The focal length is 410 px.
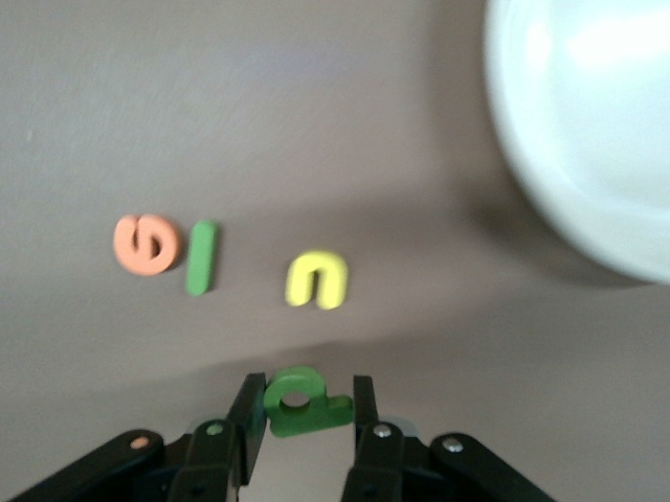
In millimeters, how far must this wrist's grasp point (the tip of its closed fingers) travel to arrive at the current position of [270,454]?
61

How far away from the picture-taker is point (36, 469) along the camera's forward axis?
19.8 cm

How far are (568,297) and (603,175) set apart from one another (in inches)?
2.28

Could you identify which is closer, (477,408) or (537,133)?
(537,133)

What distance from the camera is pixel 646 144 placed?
0.173m

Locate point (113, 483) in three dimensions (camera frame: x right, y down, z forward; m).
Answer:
(-0.054, 0.055, 0.096)

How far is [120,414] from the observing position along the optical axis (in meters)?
0.194

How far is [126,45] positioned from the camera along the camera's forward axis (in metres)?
0.163

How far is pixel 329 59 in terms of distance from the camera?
0.547ft

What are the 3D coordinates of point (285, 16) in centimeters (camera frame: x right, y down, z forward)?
(-2.1, -9.6, 16.3)

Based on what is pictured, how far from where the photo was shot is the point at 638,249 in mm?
172

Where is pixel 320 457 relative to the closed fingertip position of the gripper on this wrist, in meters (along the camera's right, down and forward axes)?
(0.002, 0.044, 0.040)

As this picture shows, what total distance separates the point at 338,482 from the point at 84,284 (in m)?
0.157

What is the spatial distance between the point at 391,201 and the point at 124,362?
0.145 meters

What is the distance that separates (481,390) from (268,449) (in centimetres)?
11.0

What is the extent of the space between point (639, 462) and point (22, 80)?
0.341 m

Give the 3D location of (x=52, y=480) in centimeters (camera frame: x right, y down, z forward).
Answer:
(-6.8, 5.5, 9.7)

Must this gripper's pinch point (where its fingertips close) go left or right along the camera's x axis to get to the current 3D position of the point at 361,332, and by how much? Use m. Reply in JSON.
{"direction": "right", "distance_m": 0.022}

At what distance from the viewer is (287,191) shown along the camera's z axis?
0.177 metres

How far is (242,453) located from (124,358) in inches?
3.83

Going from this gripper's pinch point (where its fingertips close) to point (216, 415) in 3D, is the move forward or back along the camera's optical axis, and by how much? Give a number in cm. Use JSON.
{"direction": "forward", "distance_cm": 3.3}

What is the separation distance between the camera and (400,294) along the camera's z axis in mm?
188

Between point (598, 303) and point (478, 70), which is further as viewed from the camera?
point (598, 303)

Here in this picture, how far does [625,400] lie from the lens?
20.3cm

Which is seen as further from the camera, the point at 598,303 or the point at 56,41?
the point at 598,303
